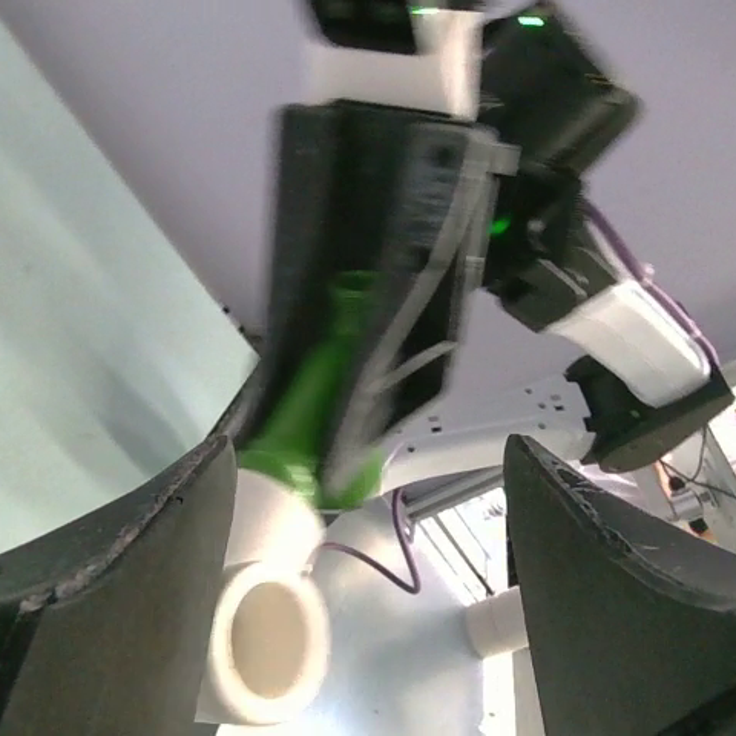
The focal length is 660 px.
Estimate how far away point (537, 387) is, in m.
0.550
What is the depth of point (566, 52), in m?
0.269
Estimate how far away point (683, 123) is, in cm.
66.8
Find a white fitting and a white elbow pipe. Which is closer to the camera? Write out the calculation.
White fitting: pixel (496, 617), depth ≈ 89.6 cm
White elbow pipe: pixel (269, 637), depth ≈ 14.8 cm
Depths: 14.8 < 89.6
Closer: white elbow pipe
